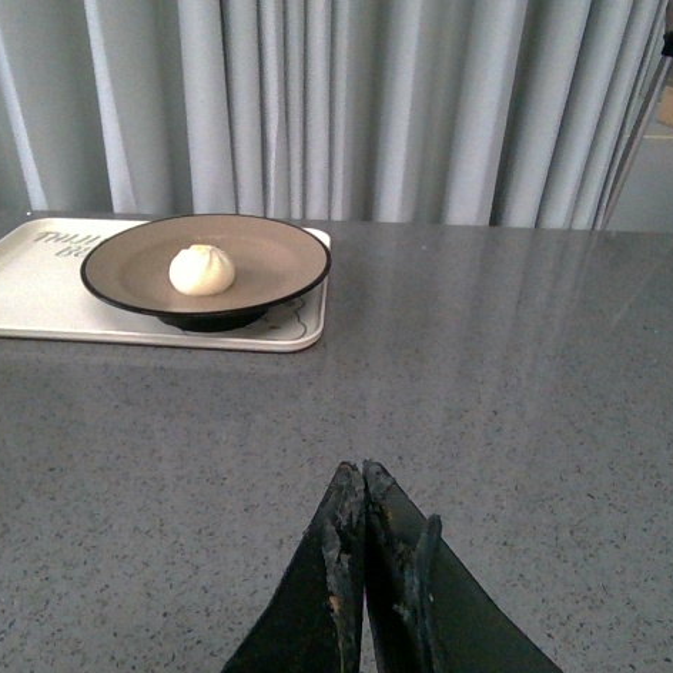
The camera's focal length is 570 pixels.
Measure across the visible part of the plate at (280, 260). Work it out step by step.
Real size: about 21.1 cm
Opposite edges: (81, 273), (327, 273)
Size in the image = 327 - 81 = 246 px
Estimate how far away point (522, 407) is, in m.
0.415
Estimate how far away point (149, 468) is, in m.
0.355
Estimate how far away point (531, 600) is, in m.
0.280
